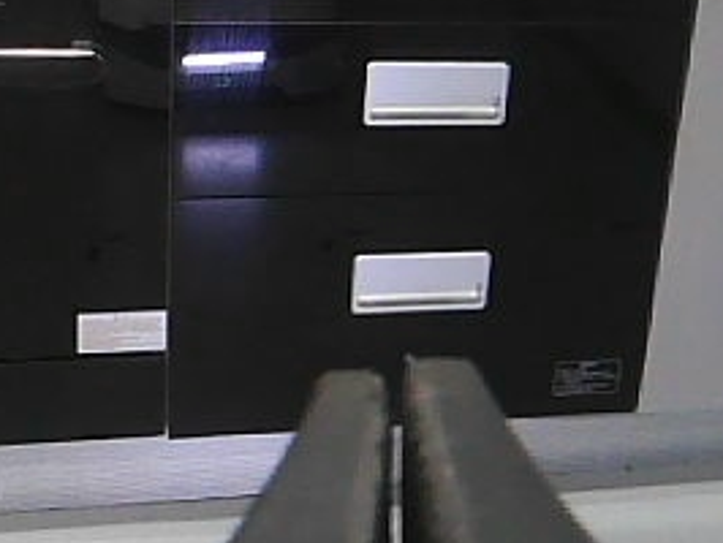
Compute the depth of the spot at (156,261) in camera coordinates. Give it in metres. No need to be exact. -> 1.51 metres
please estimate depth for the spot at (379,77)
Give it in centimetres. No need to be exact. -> 146 centimetres
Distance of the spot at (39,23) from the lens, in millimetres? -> 1362 millimetres
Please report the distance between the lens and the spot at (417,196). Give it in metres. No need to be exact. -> 1.54 metres
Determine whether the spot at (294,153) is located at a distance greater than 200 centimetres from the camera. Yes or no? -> no
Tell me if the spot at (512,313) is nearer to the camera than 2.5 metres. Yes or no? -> yes
